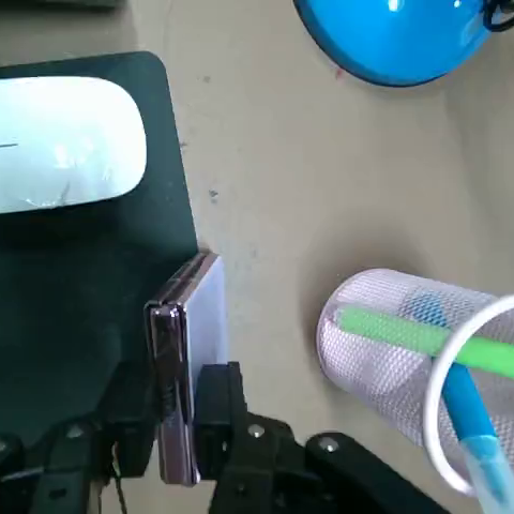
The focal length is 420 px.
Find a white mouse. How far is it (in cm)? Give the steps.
Pixel: (19, 145)
Endpoints: (10, 80), (24, 210)
Size in pixels = √((24 - 10)² + (210 - 80)²) = 131 px
True size ≈ 5.6 cm
Distance from the camera = focal length × true size / size in pixels = 420 × 5.6 / 131 = 18.0 cm
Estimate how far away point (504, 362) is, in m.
0.180
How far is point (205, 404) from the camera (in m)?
0.122
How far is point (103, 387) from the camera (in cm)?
22.5
